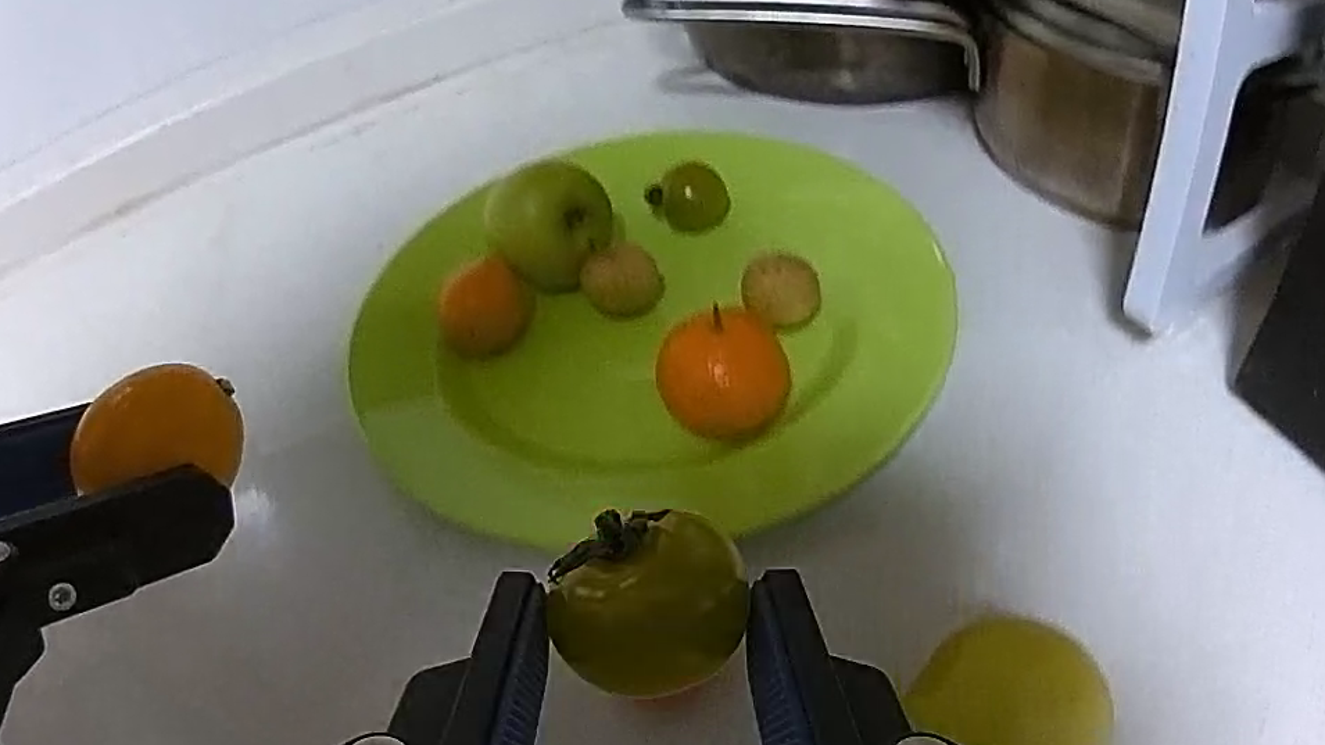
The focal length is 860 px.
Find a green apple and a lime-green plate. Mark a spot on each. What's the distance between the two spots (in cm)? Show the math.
Green apple: pixel (545, 215), depth ~ 31.1 cm
Lime-green plate: pixel (561, 427), depth ~ 28.6 cm
Difference in the image plane ~ 7.7 cm
Depth difference = 31.1 - 28.6 = 2.5 cm
Total distance = sqrt(difference in the image plane**2 + depth difference**2) = sqrt(7.7**2 + 2.5**2) = 8.1 cm
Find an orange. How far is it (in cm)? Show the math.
Location: (722, 365)
Edges: (693, 315), (752, 433)
Apparent size = sqrt((752 - 693)**2 + (433 - 315)**2) = 132 px
Physical size ~ 4.0 cm
Distance = focal length * physical size / apparent size = 860 * 4.0 / 132 = 26.1 cm
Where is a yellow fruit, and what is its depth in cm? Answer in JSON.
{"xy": [1007, 691], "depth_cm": 15.9}
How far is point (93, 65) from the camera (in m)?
0.42
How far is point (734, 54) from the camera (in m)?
0.44
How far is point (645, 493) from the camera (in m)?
0.25
